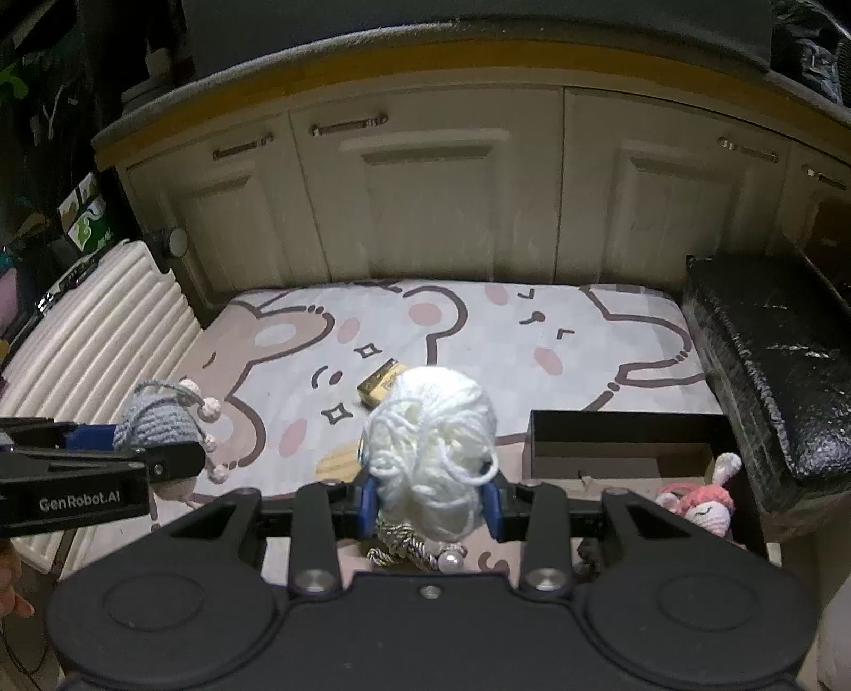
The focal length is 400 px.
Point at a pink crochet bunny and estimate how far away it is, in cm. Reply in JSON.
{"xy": [707, 505], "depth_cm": 25.5}
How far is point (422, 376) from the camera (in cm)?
14.1
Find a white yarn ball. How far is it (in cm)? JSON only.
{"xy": [430, 437], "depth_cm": 12.2}
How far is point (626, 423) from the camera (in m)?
0.321
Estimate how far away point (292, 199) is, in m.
0.524
